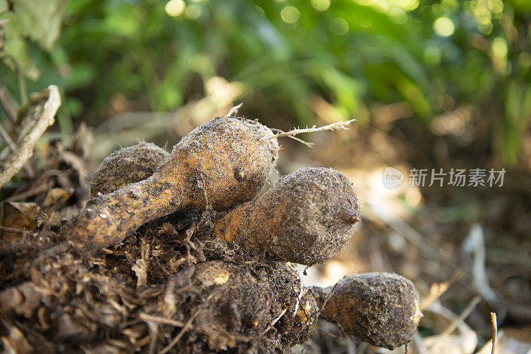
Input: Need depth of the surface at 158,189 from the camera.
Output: 36.1 centimetres
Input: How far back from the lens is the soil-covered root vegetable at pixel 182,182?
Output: 36.6 centimetres
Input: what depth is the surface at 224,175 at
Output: 36.5 centimetres
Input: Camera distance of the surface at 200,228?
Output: 37.5 centimetres
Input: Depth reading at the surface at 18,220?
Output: 39.2 centimetres
